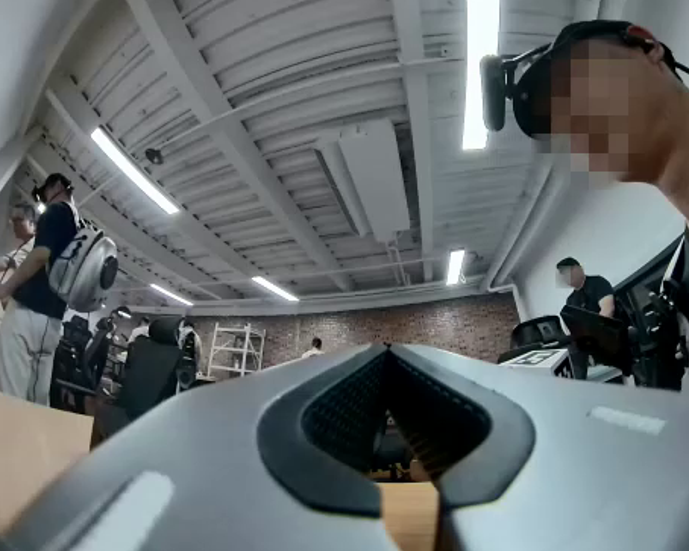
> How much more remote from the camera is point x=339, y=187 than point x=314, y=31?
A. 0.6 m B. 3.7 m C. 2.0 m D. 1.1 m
D. 1.1 m
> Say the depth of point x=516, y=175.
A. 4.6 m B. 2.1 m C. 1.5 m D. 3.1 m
B. 2.1 m
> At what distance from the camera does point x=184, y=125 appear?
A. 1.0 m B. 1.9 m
B. 1.9 m
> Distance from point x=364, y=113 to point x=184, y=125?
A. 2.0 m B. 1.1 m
A. 2.0 m
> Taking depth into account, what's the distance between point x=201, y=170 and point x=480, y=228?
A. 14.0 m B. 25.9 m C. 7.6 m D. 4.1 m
D. 4.1 m
